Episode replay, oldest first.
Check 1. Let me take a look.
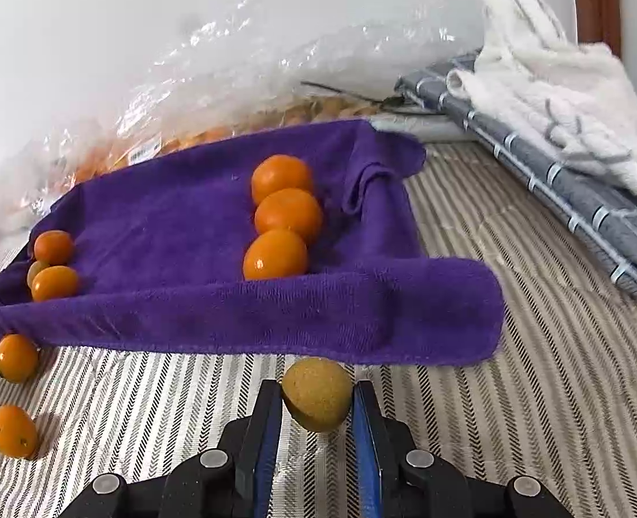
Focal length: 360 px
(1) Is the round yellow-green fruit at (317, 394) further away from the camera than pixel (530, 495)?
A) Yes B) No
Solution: A) Yes
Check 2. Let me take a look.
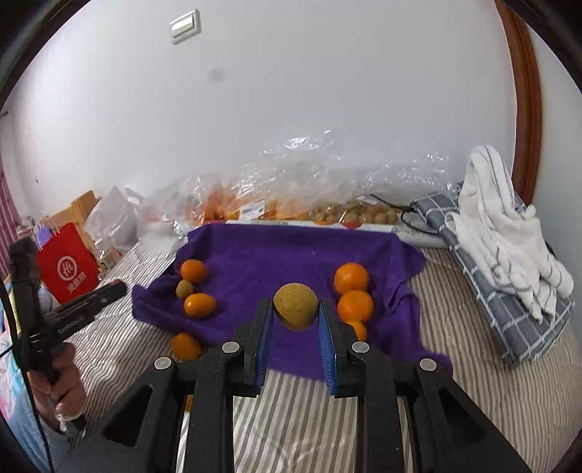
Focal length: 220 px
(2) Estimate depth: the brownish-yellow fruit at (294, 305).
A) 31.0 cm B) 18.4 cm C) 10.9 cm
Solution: C) 10.9 cm
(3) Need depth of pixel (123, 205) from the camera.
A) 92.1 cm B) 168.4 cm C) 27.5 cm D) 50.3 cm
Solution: D) 50.3 cm
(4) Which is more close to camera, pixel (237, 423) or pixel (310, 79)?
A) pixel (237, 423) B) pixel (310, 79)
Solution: A) pixel (237, 423)
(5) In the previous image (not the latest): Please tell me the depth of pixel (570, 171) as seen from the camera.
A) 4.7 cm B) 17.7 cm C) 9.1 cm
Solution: B) 17.7 cm
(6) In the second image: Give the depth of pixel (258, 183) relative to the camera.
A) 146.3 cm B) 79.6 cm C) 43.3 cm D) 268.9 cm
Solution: C) 43.3 cm
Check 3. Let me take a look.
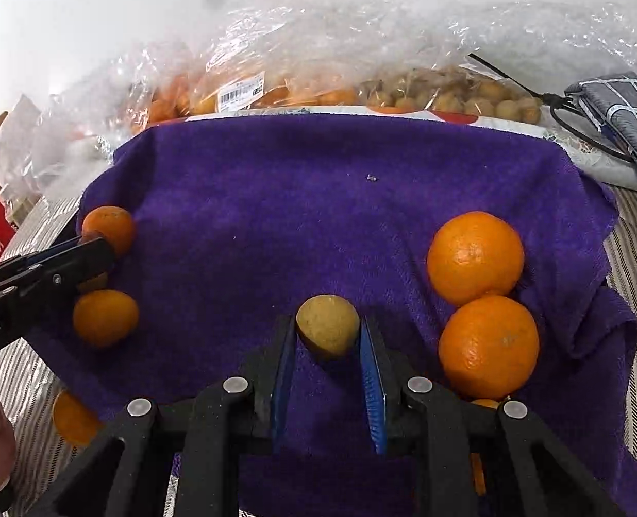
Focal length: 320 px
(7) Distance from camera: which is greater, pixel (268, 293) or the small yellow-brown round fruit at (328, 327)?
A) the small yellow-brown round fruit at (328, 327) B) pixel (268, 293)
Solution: B) pixel (268, 293)
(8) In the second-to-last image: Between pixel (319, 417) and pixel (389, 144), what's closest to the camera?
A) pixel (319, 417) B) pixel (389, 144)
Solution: A) pixel (319, 417)
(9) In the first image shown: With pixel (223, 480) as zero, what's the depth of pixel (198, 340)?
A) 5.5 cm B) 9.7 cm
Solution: B) 9.7 cm
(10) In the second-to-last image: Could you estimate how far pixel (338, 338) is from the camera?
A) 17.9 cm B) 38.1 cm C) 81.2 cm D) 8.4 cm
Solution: D) 8.4 cm
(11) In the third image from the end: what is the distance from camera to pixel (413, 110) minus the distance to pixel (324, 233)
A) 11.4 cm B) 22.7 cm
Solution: A) 11.4 cm
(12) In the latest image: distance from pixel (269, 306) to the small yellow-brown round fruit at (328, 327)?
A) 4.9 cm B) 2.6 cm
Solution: A) 4.9 cm
